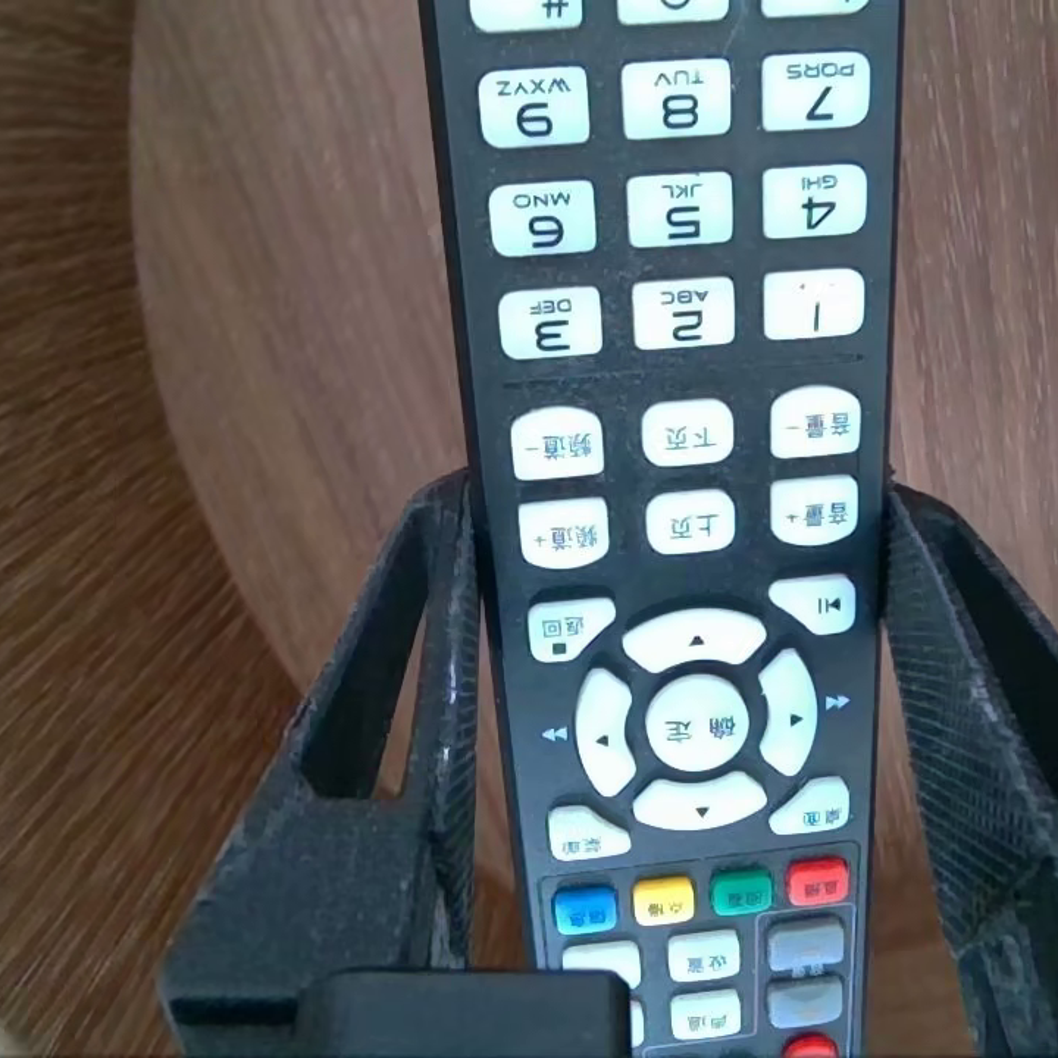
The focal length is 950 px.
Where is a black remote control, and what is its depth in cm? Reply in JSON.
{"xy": [682, 293], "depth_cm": 10.1}
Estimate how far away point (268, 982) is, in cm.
6.2
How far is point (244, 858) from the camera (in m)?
0.070
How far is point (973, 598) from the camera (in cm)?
10.0
